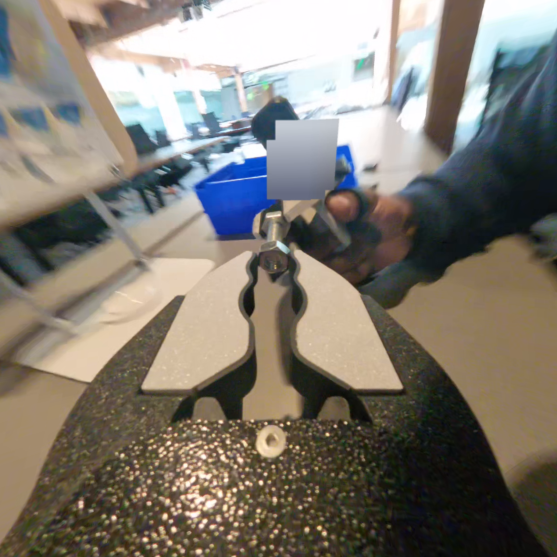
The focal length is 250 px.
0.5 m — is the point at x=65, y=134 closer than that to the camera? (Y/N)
Y.
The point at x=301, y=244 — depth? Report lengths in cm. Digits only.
23.5
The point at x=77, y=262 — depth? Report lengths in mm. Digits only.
507
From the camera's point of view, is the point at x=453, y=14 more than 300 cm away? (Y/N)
N.
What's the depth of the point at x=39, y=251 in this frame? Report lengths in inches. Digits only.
62.2
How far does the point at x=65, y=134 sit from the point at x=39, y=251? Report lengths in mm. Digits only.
1836
